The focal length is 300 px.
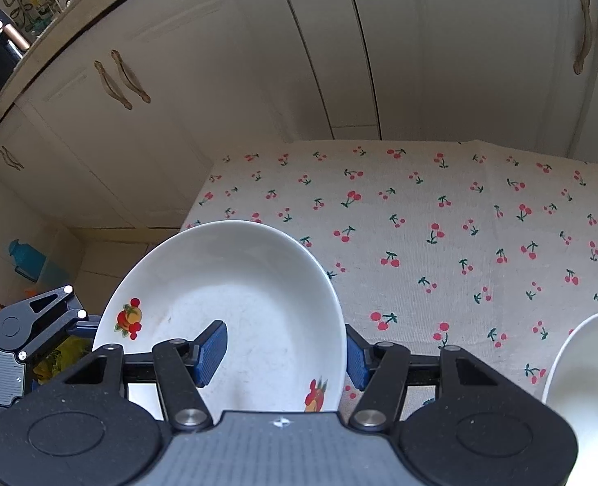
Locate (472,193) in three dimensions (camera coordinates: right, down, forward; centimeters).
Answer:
(14.3, -4.2, 21.8)

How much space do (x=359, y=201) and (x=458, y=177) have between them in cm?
9.1

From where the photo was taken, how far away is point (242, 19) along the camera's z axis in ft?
1.16

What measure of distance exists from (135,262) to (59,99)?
29.65 inches

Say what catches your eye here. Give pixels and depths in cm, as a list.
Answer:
- tablecloth [456,231]: 20.6 cm

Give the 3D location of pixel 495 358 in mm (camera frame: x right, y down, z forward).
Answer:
(125, 70, 151)

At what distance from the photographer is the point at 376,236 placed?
225 millimetres

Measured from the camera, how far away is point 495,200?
20.8 centimetres

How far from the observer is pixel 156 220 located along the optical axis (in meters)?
0.98

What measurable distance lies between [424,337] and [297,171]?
0.19 m

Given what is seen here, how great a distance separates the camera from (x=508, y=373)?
143 millimetres

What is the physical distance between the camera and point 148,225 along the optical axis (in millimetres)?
1018

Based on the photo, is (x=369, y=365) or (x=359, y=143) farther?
(x=359, y=143)

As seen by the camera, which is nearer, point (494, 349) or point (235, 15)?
point (494, 349)

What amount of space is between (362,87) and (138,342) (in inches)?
17.75

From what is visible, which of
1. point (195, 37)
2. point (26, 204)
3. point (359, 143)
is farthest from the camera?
point (26, 204)

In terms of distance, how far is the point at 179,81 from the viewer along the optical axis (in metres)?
0.47

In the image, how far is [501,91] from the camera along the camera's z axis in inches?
13.68
